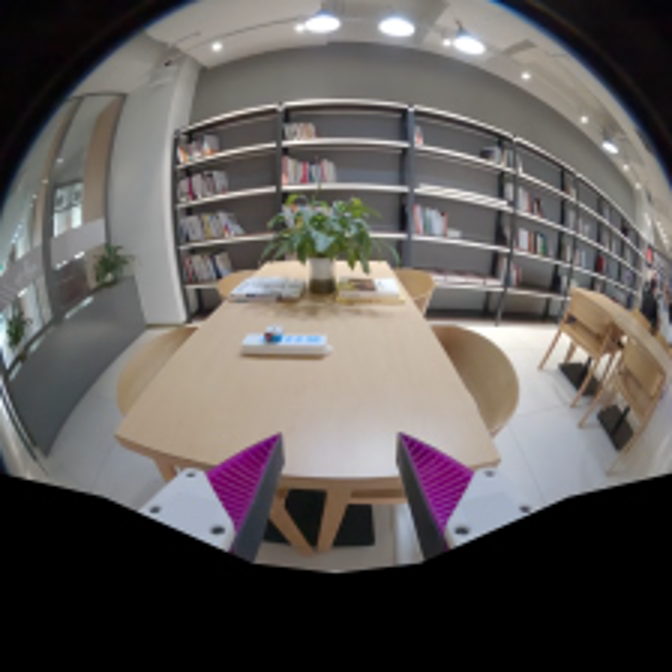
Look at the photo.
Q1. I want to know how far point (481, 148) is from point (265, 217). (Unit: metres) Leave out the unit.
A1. 2.28

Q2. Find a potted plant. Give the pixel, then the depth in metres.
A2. (325, 235), 0.77m

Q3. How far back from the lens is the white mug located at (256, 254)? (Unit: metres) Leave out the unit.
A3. no white mug visible

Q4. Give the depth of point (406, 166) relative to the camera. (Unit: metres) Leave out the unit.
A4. 1.80

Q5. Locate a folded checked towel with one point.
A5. no folded checked towel visible

